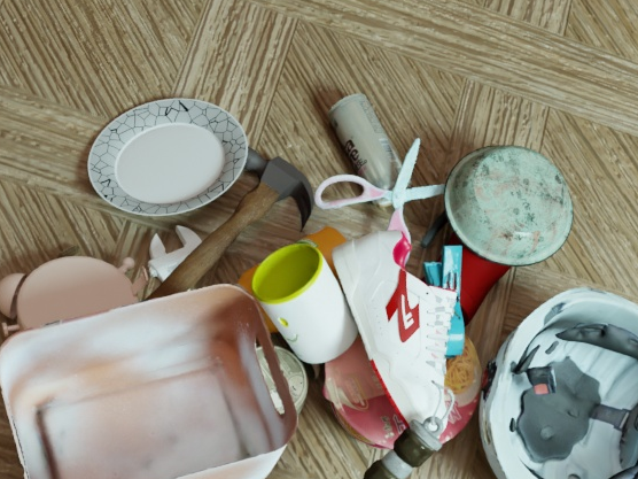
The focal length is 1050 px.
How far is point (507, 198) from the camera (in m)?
1.204
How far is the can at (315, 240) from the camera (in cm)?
121.3
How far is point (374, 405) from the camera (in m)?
1.158
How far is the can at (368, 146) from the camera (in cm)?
130.1
